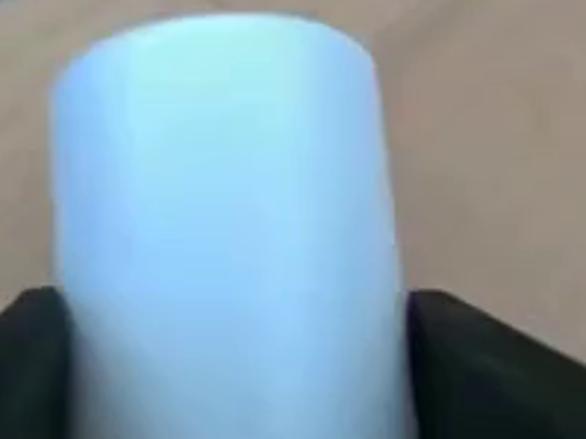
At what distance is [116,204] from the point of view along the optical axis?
3.89 inches

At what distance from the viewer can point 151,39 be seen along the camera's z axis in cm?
10.1

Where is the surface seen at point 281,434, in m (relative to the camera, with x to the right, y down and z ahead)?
(-0.002, 0.020, 0.093)

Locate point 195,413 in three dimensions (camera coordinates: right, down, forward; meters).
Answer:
(-0.010, 0.019, 0.092)

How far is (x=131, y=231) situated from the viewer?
98 millimetres

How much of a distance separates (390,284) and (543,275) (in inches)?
1.82

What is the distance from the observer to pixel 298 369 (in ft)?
0.311

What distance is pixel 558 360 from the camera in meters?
0.087

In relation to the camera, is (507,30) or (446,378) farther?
(507,30)

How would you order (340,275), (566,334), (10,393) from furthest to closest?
(566,334) > (340,275) > (10,393)

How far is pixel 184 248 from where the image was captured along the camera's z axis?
9.6 centimetres

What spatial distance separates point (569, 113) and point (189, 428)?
86 millimetres

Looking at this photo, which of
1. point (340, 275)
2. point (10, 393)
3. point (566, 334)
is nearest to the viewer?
point (10, 393)

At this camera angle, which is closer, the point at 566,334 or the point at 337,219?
the point at 337,219

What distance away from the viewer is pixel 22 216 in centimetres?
14.5

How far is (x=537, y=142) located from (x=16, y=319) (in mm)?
88

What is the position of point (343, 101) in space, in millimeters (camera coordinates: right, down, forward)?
(5, -13, 106)

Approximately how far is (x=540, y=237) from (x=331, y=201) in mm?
55

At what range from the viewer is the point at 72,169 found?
0.341 feet

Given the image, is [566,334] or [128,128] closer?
[128,128]

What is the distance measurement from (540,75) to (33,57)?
8.0 cm

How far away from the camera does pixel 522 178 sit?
148mm
